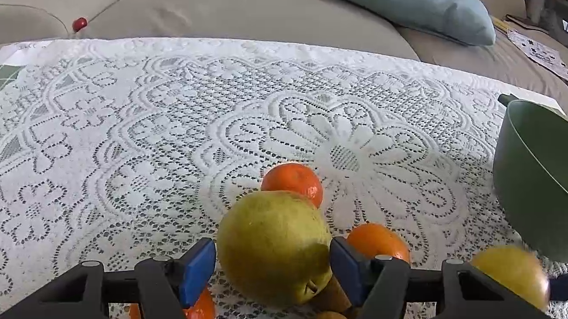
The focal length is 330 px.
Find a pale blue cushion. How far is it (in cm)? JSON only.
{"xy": [416, 0], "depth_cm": 64.2}
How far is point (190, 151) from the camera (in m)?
0.283
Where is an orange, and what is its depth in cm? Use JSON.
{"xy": [293, 177], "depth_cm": 22.2}
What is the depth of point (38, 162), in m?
0.250
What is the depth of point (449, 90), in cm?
45.6
